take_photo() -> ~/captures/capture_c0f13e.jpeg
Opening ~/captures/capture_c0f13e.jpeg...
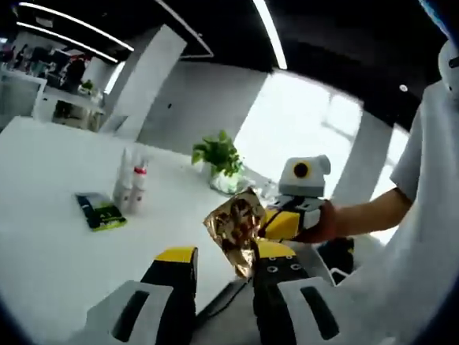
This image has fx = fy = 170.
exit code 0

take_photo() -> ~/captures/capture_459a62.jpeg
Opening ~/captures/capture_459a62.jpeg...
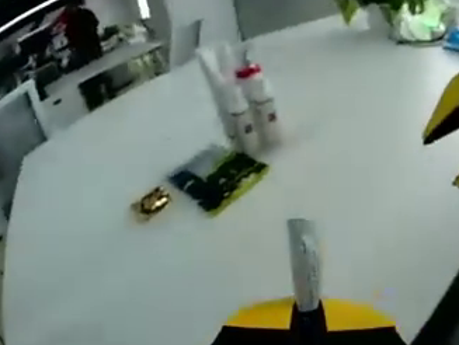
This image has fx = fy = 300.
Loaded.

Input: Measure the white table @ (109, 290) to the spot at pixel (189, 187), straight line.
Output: about 0.19 m
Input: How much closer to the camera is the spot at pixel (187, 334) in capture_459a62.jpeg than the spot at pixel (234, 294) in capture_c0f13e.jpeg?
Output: 0.06 m
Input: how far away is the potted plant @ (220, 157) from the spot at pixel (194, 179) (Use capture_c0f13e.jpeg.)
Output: about 0.25 m
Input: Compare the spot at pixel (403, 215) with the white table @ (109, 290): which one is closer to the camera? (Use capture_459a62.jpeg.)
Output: the spot at pixel (403, 215)
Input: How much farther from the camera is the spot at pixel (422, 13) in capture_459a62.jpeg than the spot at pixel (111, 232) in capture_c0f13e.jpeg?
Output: 0.58 m
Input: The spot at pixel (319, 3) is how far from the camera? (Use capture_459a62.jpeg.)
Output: about 2.60 m
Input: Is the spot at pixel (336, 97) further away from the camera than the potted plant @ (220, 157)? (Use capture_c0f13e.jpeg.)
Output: yes
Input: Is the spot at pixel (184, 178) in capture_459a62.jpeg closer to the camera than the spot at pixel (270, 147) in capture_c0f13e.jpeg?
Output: yes
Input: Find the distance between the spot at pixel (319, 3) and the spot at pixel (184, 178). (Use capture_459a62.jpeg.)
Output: about 2.89 m
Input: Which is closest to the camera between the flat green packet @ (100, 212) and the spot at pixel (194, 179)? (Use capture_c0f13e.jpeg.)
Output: the flat green packet @ (100, 212)
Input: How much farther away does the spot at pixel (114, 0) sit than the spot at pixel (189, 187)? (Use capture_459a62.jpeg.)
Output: about 4.43 m
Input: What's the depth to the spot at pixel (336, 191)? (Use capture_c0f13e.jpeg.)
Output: about 2.11 m
